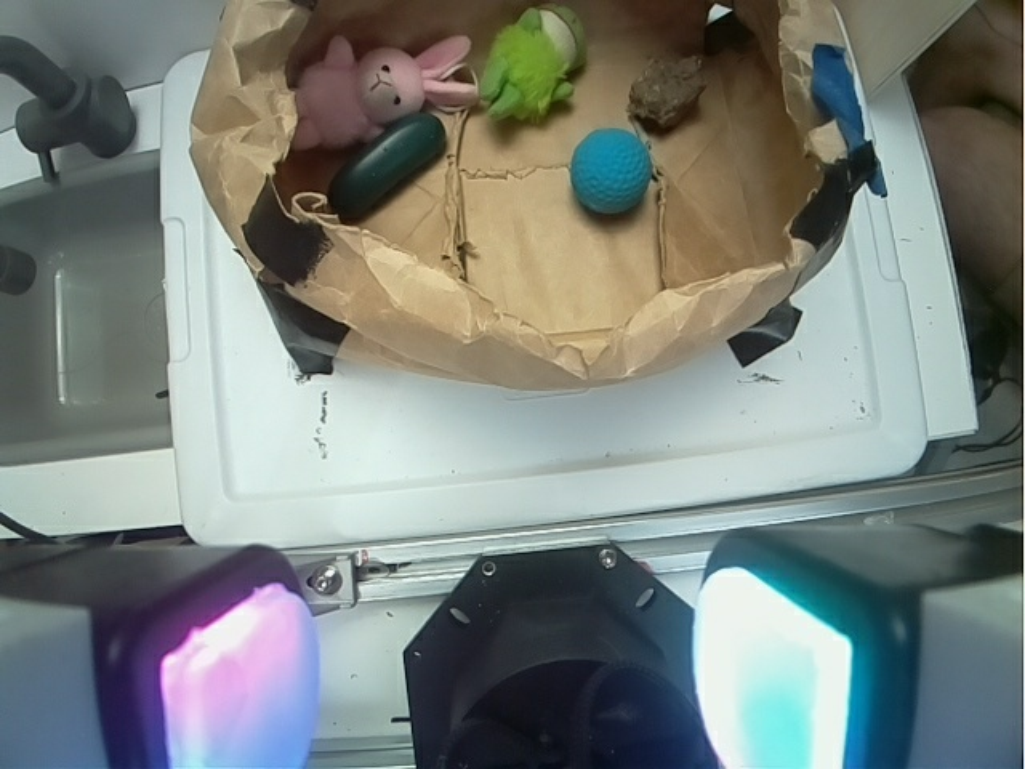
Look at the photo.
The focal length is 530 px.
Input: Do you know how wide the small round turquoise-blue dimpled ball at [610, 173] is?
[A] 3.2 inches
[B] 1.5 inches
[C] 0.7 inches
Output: [B] 1.5 inches
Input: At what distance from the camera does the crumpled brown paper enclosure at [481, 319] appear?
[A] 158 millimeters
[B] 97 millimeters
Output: [A] 158 millimeters
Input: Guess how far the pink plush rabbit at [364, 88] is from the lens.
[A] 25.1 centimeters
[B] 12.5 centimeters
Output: [A] 25.1 centimeters
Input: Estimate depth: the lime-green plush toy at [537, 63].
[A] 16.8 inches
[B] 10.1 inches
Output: [B] 10.1 inches
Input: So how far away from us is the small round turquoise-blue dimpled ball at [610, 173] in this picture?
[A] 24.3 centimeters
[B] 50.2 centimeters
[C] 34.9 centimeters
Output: [A] 24.3 centimeters
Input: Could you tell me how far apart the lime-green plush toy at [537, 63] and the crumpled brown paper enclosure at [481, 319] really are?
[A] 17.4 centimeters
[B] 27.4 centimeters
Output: [A] 17.4 centimeters
